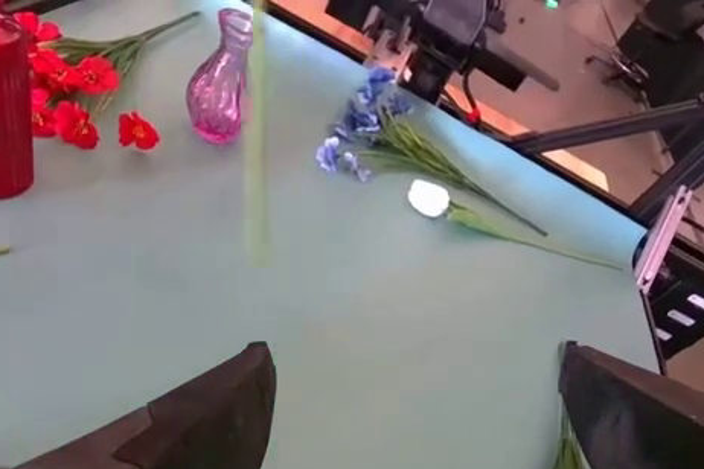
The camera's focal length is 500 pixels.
The Euclidean distance from the gripper fingertips to the purple vase @ [217, 84] is 39.7 centimetres.
By my estimate, the red flower @ [75, 127] is 38.1 centimetres from the camera.
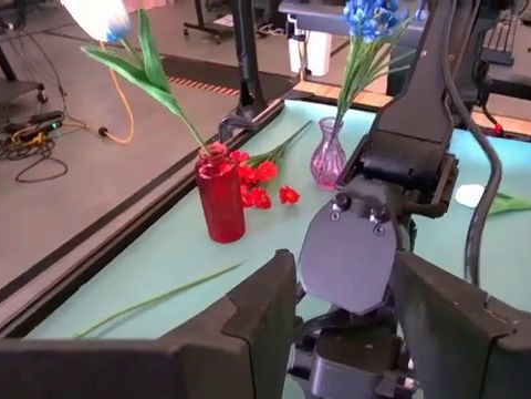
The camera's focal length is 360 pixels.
The Euclidean distance from the gripper fingertips to the red vase @ [216, 166] is 35.5 centimetres.
By my estimate, the red flower @ [290, 197] is 53.9 centimetres from the camera.
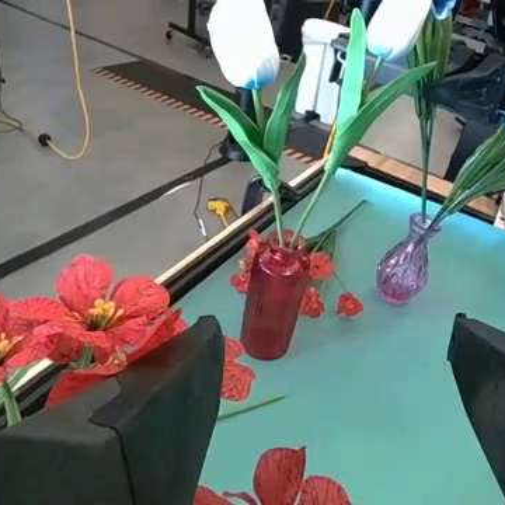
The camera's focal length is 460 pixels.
The Euclidean distance from the gripper fingertips to the red vase @ [278, 275] is 28.4 centimetres.
By my estimate, the white tulip @ [241, 34] is 22.2 centimetres from the camera.
